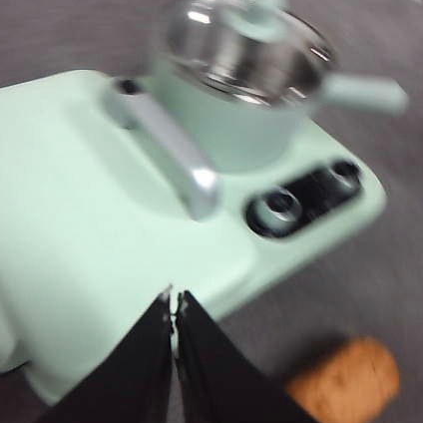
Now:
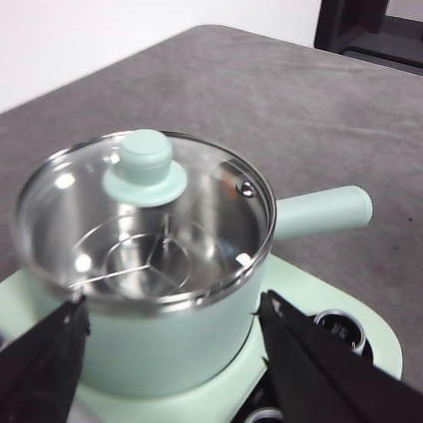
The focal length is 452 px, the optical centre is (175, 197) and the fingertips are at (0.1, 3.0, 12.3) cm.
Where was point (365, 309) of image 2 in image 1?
[367, 169]
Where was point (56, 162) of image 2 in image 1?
out of view
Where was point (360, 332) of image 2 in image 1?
[358, 179]
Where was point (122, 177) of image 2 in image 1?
[238, 14]
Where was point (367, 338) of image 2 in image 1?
[362, 185]
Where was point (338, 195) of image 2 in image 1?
[381, 83]
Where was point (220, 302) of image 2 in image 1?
[275, 111]
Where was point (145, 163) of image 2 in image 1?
[262, 5]
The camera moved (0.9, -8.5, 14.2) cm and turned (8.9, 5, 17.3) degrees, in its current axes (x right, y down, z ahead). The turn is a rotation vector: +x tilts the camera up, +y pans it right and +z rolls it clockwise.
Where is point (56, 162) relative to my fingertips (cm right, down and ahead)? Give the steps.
Same point in image 1: out of view, so can't triangulate
Estimated depth ~ 30.4 cm
Right of the camera = (x - centre x) * depth / focal length = (56 - 175) * 30.4 / 452 = -8.0 cm
Down from the camera = (y - centre y) * depth / focal length = (162 - 197) * 30.4 / 452 = -2.4 cm
From the fingertips = (right, down, depth) - fingertips = (-8.0, -2.4, 30.4) - (0.1, 3.0, 12.3) = (-8.1, -5.4, 18.1) cm
Would the fingertips close on that exact spot? no
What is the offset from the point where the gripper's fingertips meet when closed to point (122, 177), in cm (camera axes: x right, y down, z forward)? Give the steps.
Same point in image 1: (238, 14)
Lens distortion: small
With the camera's turn undone = (238, 14) rotated by (-8.9, -5, -17.3) degrees = (153, 87)
Disparity in y = 87 - 177 = -90 px
Pixels from centre = 87 - 197 = -110 px
Depth = (focal length * move down - pixels from centre * move ahead) / disparity = (452 * (-8.5) - (-110) * 14.2) / (-90) = (-3842 - (-1562)) / (-90) = -2280 / (-90) = 25.3 cm
Right of the camera = (x - centre x) * depth / focal length = (122 - 175) * 25.3 / 452 = -3.0 cm
Down from the camera = (y - centre y) * depth / focal length = (177 - 197) * 25.3 / 452 = -1.1 cm
From the fingertips = (right, down, depth) - fingertips = (-3.0, -1.1, 25.3) - (0.1, 3.0, 12.3) = (-3.1, -4.1, 13.0) cm
Would the fingertips close on that exact spot? no
